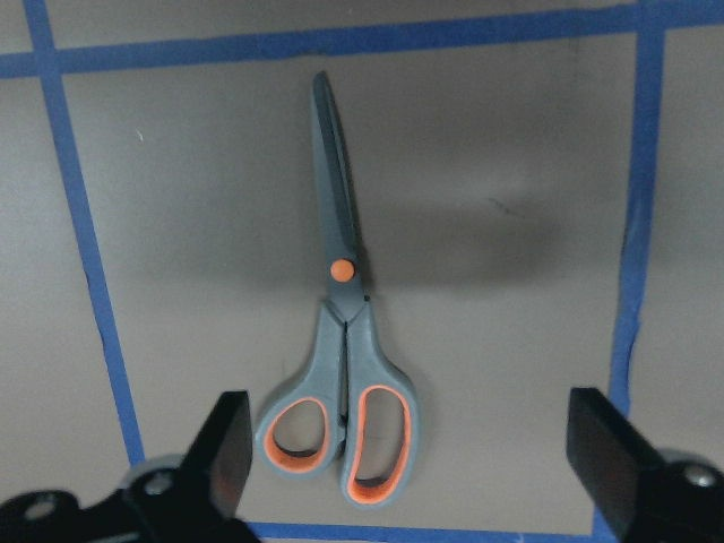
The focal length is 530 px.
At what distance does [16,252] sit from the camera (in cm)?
25.0

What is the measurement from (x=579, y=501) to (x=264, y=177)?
0.216 metres

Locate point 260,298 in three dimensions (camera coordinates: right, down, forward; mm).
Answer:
(-51, 13, 245)

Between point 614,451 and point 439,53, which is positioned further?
point 439,53

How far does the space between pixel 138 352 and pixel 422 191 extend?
0.522ft

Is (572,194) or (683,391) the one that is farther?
(683,391)

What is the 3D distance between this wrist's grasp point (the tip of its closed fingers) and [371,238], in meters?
0.089

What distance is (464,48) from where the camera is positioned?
0.204 meters

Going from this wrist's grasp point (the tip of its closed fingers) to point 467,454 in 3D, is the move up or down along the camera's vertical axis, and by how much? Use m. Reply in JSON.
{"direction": "down", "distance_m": 0.051}

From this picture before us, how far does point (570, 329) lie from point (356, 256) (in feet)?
0.327

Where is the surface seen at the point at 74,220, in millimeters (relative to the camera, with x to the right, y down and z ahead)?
(-136, -23, 242)

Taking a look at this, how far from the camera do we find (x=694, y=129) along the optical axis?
0.204 m

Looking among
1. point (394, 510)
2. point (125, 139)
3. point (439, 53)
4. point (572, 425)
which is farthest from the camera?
point (394, 510)

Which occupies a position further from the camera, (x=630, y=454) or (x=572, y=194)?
(x=572, y=194)

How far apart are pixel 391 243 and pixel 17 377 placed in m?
0.207

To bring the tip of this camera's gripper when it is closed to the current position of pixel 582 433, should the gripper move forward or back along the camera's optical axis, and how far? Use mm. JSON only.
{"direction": "back", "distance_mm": 25}

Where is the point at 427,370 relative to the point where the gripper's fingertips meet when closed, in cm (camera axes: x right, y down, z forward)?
(1.4, 0.8, 8.8)

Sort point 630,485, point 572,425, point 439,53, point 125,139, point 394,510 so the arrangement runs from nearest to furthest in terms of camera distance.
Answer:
point 630,485, point 572,425, point 439,53, point 125,139, point 394,510

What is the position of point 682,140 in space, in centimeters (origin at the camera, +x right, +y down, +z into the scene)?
(12.1, -5.0, 20.5)

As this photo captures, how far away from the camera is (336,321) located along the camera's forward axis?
0.241m

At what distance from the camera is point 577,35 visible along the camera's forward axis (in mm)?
198

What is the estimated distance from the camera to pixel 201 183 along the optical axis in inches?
9.08

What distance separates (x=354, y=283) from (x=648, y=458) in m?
0.145

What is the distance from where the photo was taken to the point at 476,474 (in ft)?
0.857

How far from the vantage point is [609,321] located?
0.231 meters

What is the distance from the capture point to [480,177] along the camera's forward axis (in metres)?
0.218
